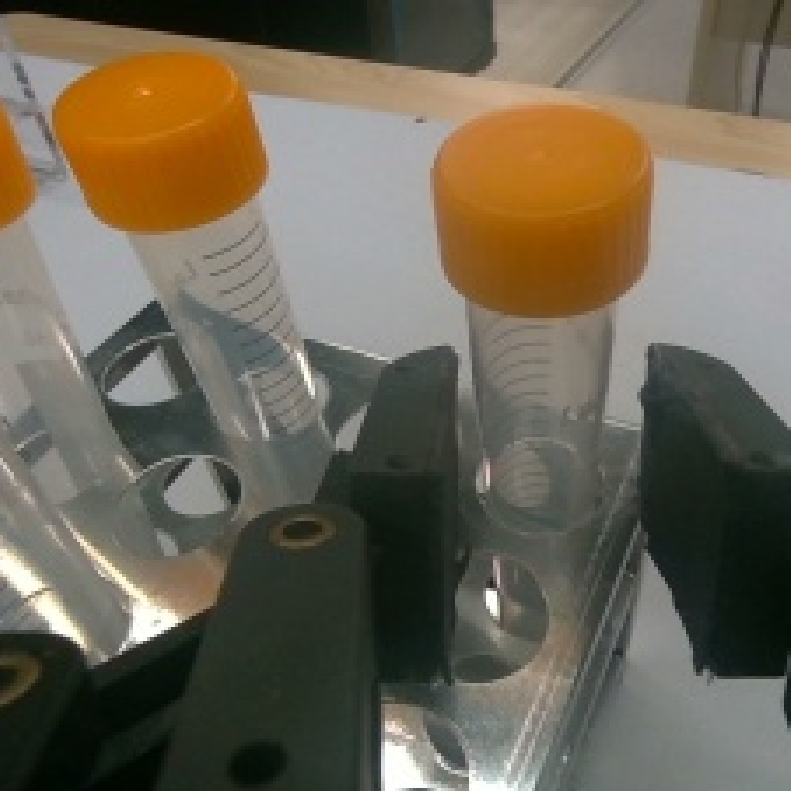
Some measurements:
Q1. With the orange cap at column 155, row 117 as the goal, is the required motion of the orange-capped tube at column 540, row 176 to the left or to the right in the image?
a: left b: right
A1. a

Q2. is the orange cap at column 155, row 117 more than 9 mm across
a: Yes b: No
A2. a

